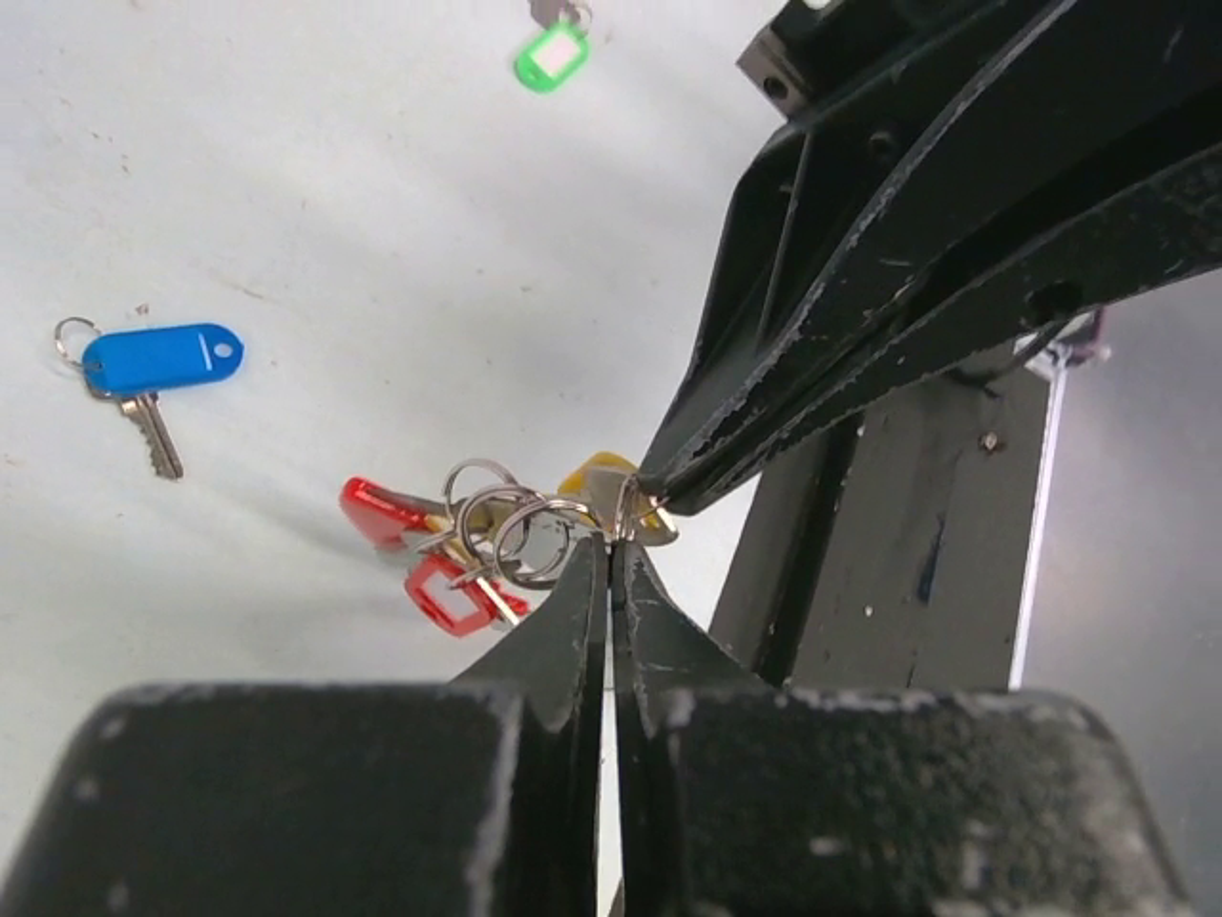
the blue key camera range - 25 centimeters
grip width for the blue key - 2 centimeters
